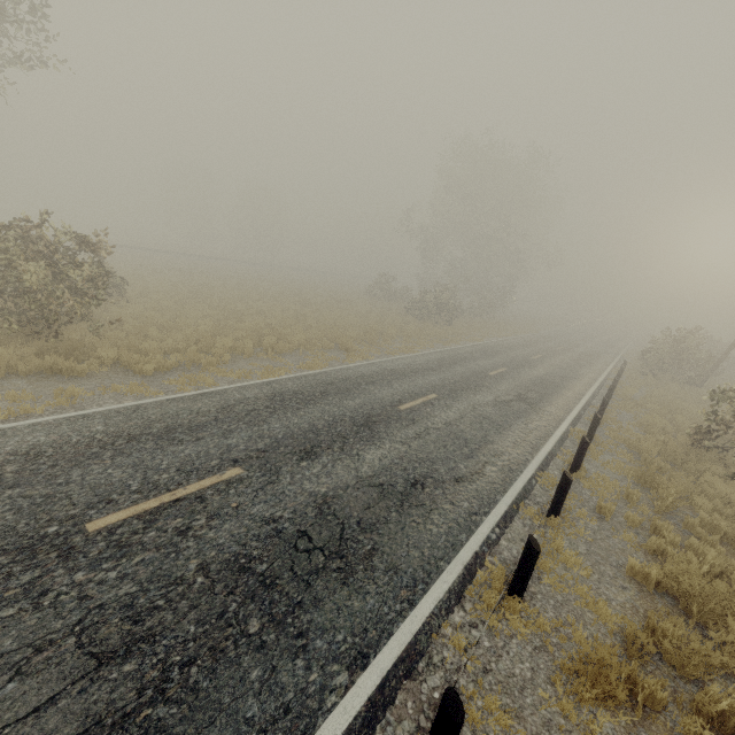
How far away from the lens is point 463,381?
14328mm

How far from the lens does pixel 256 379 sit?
11.3 m

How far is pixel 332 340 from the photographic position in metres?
17.6

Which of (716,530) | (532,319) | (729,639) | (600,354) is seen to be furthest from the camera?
(532,319)

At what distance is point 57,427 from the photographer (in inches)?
265

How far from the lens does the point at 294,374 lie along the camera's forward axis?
11914mm

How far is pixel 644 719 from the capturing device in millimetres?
3994

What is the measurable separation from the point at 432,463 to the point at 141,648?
5.70 m

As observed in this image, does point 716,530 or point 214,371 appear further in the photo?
point 214,371

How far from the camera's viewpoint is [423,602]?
4.69m

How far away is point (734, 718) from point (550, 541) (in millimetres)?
2682

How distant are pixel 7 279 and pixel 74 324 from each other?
223cm

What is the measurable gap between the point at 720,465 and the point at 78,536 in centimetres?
1513

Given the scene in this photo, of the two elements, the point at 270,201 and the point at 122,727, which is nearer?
the point at 122,727

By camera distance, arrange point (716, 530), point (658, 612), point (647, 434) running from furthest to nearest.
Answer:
point (647, 434)
point (716, 530)
point (658, 612)

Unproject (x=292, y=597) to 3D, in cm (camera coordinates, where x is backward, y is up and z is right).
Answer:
(-434, -272, -89)

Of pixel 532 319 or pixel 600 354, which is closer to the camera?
pixel 600 354

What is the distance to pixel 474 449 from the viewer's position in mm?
8984

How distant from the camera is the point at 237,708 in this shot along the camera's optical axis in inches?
128

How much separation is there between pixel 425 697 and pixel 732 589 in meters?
4.81

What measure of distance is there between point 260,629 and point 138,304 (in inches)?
659

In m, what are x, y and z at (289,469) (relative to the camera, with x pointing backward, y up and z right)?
(-6.69, -1.85, -1.41)
